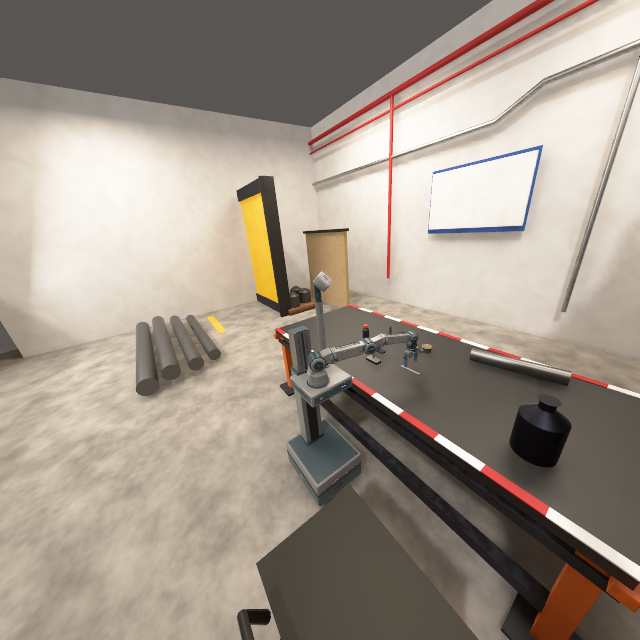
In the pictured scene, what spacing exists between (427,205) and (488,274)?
178.1cm

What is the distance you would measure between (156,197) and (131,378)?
404.0 cm

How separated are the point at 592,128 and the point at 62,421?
24.154 feet

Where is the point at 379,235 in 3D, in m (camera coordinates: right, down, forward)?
(1.482, -2.105, 5.872)

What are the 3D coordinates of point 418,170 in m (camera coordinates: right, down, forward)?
(1.945, -2.952, 4.655)

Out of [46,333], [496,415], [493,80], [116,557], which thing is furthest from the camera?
[46,333]

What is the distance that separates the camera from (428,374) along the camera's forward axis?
1773 millimetres

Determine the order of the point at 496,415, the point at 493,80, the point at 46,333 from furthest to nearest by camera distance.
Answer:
the point at 46,333 > the point at 493,80 > the point at 496,415

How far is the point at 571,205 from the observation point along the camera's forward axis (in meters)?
3.147

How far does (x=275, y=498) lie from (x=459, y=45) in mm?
6409

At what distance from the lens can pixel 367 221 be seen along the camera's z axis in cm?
606.1

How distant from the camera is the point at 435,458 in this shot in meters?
1.315

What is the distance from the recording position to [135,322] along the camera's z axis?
5.637 meters

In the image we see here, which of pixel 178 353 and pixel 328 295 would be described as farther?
pixel 328 295

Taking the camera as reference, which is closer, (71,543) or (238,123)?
(71,543)

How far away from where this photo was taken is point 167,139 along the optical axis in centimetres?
511.8

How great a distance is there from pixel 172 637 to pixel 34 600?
0.966 m

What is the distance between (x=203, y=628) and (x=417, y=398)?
5.685 ft

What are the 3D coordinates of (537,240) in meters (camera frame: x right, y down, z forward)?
(3.245, -1.186, 3.517)

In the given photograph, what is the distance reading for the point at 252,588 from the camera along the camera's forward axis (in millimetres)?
1397

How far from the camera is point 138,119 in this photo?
4.791 m

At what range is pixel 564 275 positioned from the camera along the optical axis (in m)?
3.385
